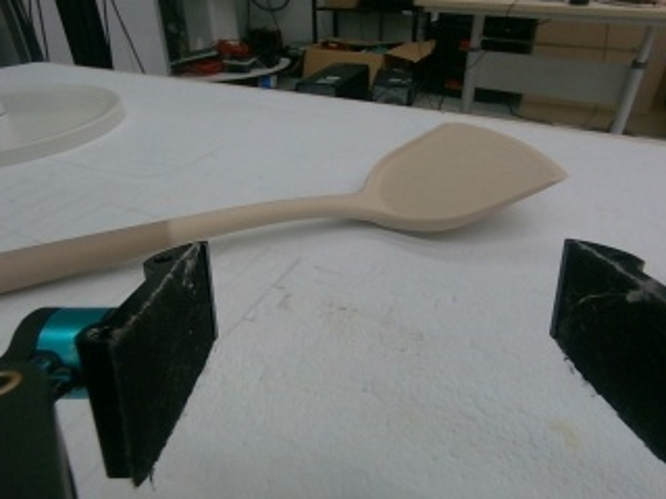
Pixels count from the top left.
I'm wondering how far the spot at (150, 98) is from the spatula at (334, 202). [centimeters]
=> 32.8
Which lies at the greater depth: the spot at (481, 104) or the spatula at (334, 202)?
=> spot at (481, 104)
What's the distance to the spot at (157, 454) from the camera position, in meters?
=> 0.078
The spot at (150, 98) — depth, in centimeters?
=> 47.3
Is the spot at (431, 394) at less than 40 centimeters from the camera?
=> Yes.
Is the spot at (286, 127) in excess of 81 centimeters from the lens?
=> No.
